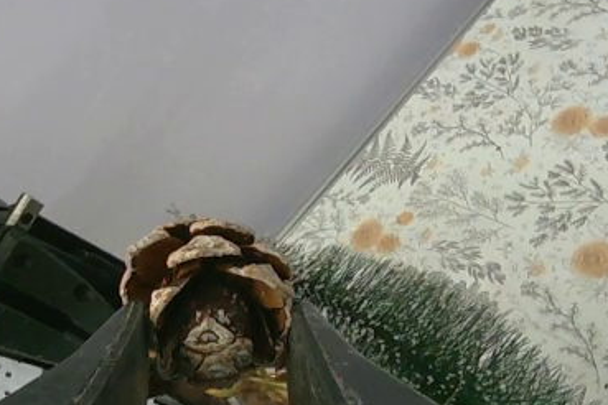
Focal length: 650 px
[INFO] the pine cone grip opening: 3.2 cm
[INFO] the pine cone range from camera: 13.7 cm
